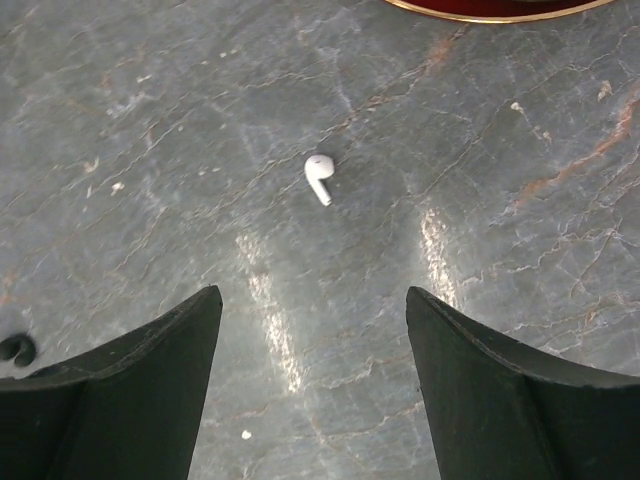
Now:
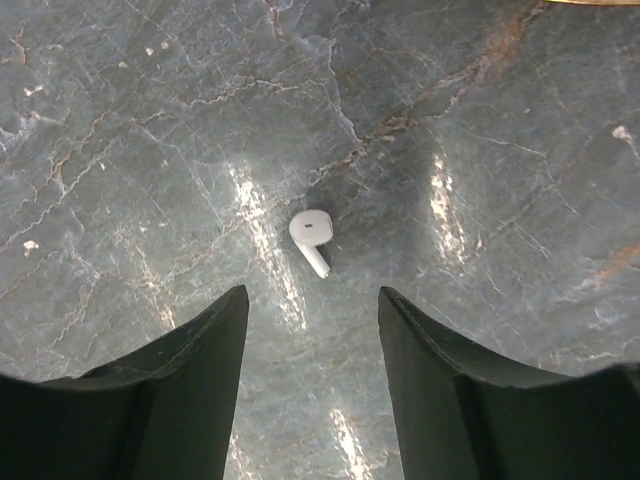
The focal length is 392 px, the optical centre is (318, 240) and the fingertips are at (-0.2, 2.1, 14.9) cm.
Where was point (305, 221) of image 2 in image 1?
[315, 159]
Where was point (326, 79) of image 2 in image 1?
[333, 72]
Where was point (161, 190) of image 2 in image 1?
[218, 145]
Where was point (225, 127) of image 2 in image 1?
[266, 102]
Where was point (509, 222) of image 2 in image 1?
[451, 166]
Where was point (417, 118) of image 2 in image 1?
[389, 97]
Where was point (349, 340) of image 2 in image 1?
[343, 258]
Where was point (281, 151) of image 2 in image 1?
[302, 118]
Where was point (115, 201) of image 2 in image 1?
[184, 153]
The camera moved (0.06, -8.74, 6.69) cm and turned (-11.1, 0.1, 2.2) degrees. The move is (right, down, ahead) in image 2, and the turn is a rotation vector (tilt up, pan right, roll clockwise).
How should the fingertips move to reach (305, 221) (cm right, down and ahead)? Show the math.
Same point in image 1: (315, 159)
Lens distortion: small
Without the rotation = (315, 159) rotated by (11.1, -0.1, -2.2) degrees = (309, 76)
Parallax in y = 76 − 221 = -145 px
Pixels from centre = 76 − 240 = -164 px
Depth = (focal length × move down − pixels from centre × move ahead) ÷ parallax = (392 × (-8.74) − (-164) × 6.69) ÷ (-145) = (-3426.08 − (-1097.16)) ÷ (-145) = -2328.92 ÷ (-145) = 16.1 cm
Right of the camera = (x − centre x) × depth ÷ focal length = (305 − 318) × 16.1 ÷ 392 = -0.5 cm
Down from the camera = (y − centre y) × depth ÷ focal length = (221 − 240) × 16.1 ÷ 392 = -0.8 cm
Offset = (right, down, depth) − fingertips = (-0.5, -0.8, 16.1) − (-0.2, 2.1, 14.9) = (-0.3, -2.9, 1.2) cm
Between the fingers? no
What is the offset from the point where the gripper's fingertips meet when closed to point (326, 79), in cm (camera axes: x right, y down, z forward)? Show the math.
Same point in image 1: (333, 72)
Lens distortion: small
Without the rotation = (333, 72) rotated by (11.1, -0.1, -2.2) degrees = (325, -28)
Parallax in y = -28 − 79 = -107 px
Pixels from centre = -28 − 240 = -268 px
Depth = (focal length × move down − pixels from centre × move ahead) ÷ parallax = (392 × (-8.74) − (-268) × 6.69) ÷ (-107) = (-3426.08 − (-1792.92)) ÷ (-107) = -1633.16 ÷ (-107) = 15.3 cm
Right of the camera = (x − centre x) × depth ÷ focal length = (326 − 318) × 15.3 ÷ 392 = 0.3 cm
Down from the camera = (y − centre y) × depth ÷ focal length = (79 − 240) × 15.3 ÷ 392 = -6.3 cm
Offset = (right, down, depth) − fingertips = (0.3, -6.3, 15.3) − (-0.2, 2.1, 14.9) = (0.5, -8.4, 0.4) cm
Between the fingers? no
